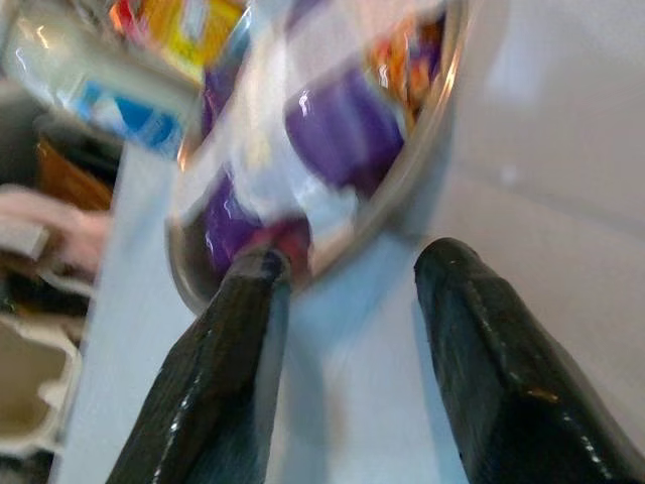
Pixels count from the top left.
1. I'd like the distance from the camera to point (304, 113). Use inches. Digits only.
4.5
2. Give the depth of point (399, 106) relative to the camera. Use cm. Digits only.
10.3
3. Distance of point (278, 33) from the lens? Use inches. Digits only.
5.6
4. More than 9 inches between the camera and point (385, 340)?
No
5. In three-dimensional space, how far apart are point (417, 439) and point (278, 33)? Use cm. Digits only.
13.4
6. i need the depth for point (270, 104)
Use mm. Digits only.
129
